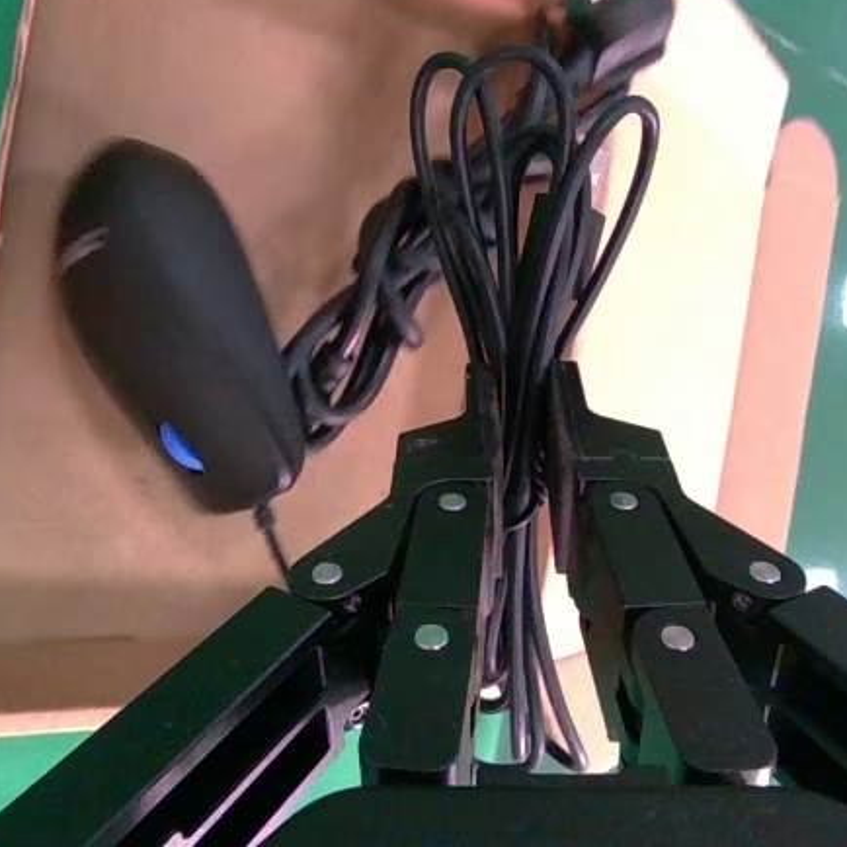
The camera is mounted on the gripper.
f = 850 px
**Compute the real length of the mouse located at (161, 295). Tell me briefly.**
4.4 inches or so.

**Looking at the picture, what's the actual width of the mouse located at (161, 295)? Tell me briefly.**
About 2.0 inches across.

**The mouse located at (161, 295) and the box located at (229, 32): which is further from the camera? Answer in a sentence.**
The more distant is the box.

